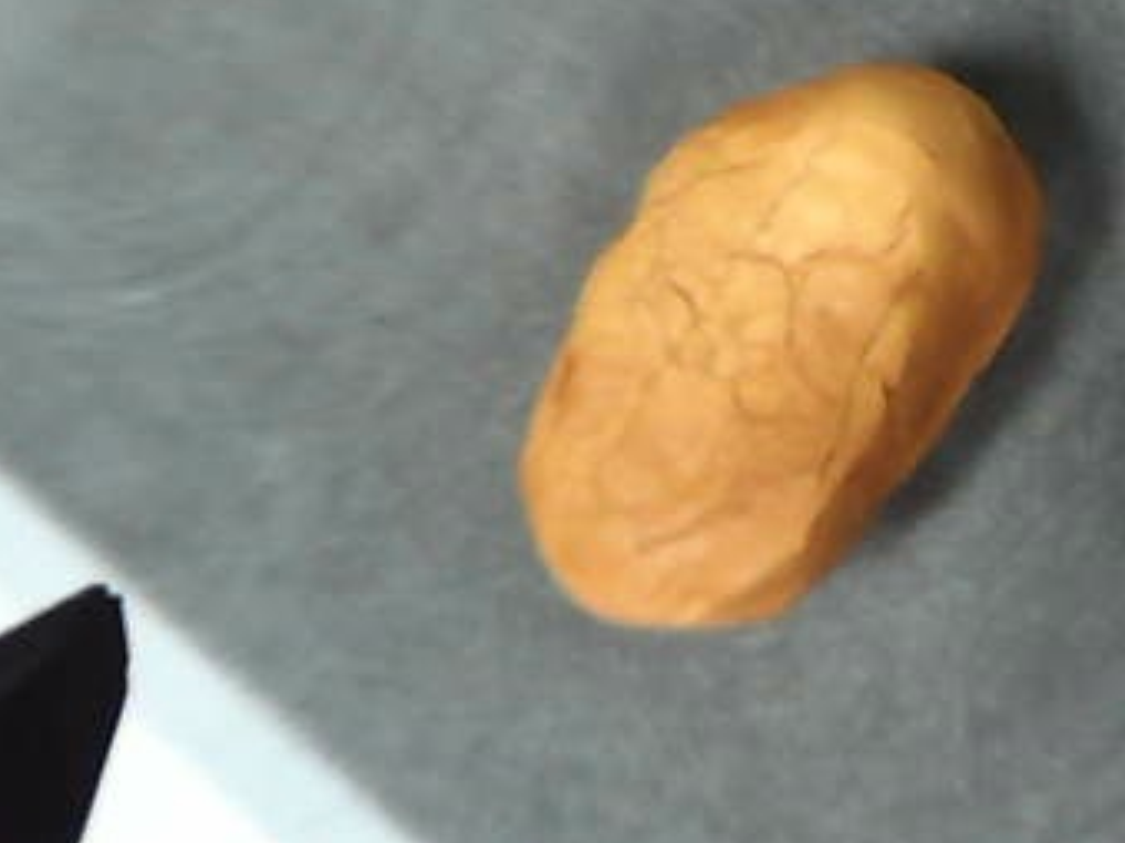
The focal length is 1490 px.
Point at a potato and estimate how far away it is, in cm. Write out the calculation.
Pixel: (824, 260)
Opposite edges: (593, 609), (946, 78)
Apparent size = sqrt((946 - 593)**2 + (609 - 78)**2) = 638 px
Actual size ~ 8.7 cm
Distance = focal length * actual size / apparent size = 1490 * 8.7 / 638 = 20.3 cm
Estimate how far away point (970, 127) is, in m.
0.203
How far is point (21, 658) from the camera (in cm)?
10.7
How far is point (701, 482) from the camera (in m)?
0.199
